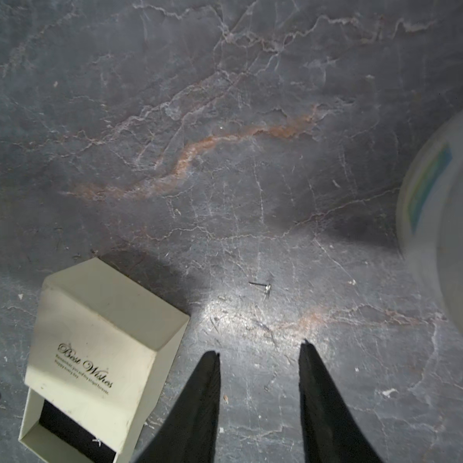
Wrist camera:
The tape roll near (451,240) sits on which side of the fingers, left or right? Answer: Right
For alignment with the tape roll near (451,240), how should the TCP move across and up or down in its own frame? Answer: 61 millimetres to the right, 47 millimetres up
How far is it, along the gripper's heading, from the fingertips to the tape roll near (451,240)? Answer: 9 millimetres
